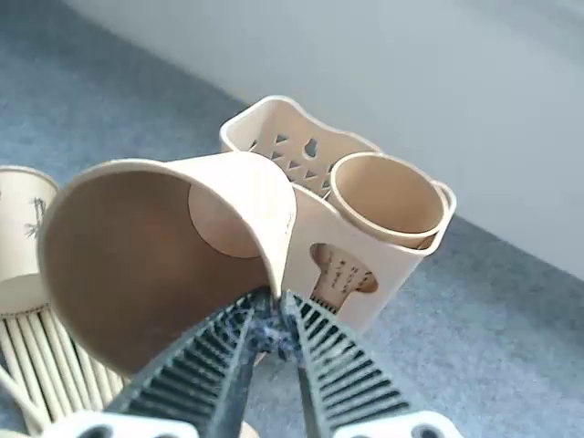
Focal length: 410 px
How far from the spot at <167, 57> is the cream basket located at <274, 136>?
36.1cm

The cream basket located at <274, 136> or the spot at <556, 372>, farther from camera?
the spot at <556, 372>

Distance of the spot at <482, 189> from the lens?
48.0cm

